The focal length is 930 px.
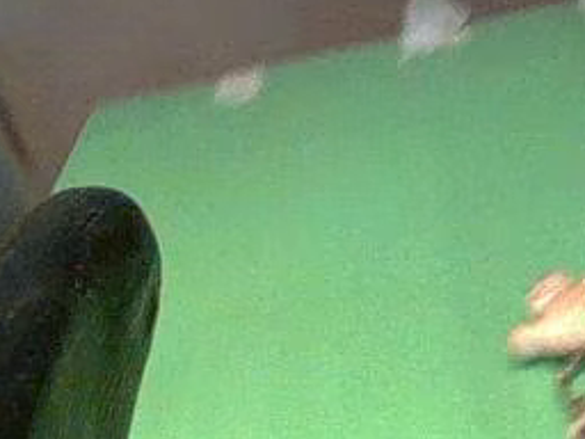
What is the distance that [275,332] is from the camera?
411 mm

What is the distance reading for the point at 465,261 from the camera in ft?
1.354

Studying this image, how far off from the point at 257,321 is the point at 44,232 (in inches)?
13.28

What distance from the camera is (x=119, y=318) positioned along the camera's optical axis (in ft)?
0.295

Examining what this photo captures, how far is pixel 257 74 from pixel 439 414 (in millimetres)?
369

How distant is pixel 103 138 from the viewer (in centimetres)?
64.2

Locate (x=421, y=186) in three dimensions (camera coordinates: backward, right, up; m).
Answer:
(-0.476, 0.067, 0.017)

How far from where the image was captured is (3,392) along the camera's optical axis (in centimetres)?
6.5

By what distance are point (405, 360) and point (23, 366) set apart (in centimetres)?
31.4

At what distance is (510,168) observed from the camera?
18.38 inches

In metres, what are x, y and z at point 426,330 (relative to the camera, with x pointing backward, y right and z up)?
(-0.382, 0.055, -0.045)

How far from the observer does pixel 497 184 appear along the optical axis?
0.458m

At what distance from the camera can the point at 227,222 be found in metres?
0.500

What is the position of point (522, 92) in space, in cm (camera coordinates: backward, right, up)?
(-53.0, 13.3, 7.3)

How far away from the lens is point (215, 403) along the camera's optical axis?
0.384m
